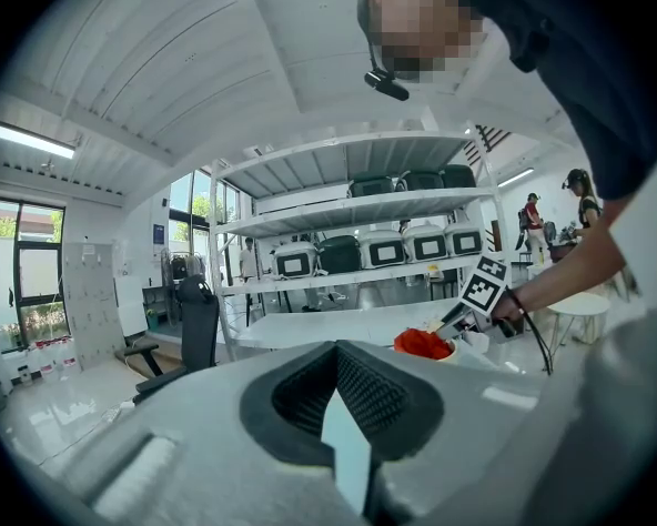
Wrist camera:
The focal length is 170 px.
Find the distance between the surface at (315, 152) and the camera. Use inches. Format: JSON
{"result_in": 39.5}

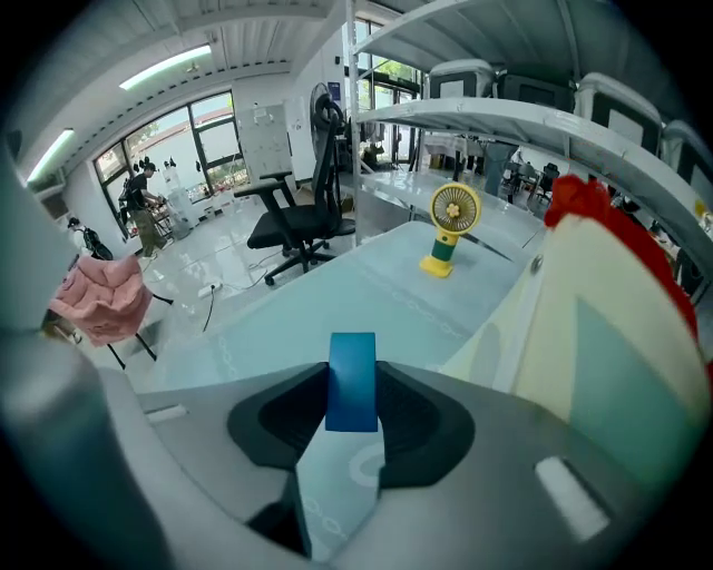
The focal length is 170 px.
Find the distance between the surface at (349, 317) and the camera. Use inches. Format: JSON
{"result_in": 8.8}

